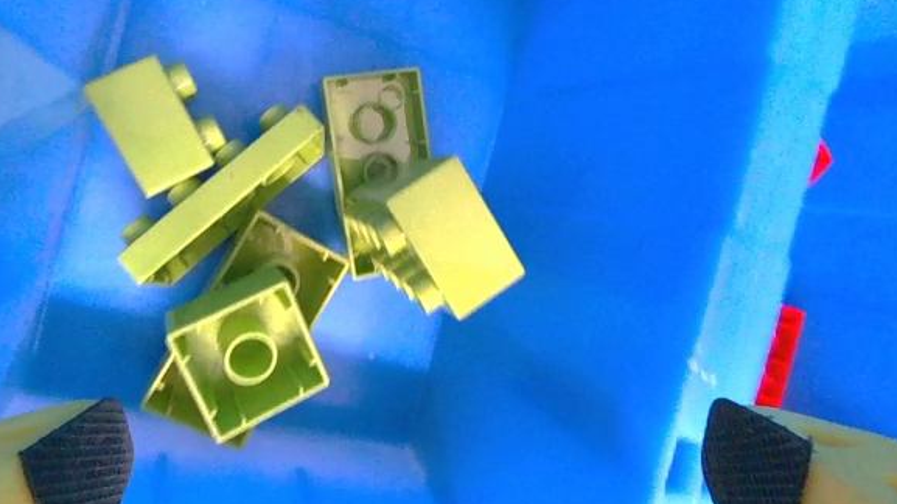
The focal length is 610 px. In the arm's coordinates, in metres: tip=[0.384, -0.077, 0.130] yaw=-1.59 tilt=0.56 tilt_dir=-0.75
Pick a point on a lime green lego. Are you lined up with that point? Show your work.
Lime green lego: pixel (241, 346)
Spot straight below the gripper: (314, 324)
Gap right in the image ~ -0.018 m
Gap up in the image ~ -0.005 m
Image right, in the arm's axes = (cos(yaw), sin(yaw)) = (cos(-1.59), sin(-1.59)) = (-0.019, -1.000)
Image up, in the arm's axes = (-sin(yaw), cos(yaw)) = (1.000, -0.019)
Move = gap right * image right + gap up * image up = -0.018 * (-0.019, -1.000) + (-0.005) * (1.000, -0.019) = (-0.005, 0.018) m
Target = tip + move = (0.384, -0.077) + (-0.005, 0.018) = (0.379, -0.059) m
Length of the move = sqrt((-0.005)**2 + 0.018**2) = 0.019 m
Lined up (within 0.02 m)? 0.019 < 0.02, so yes
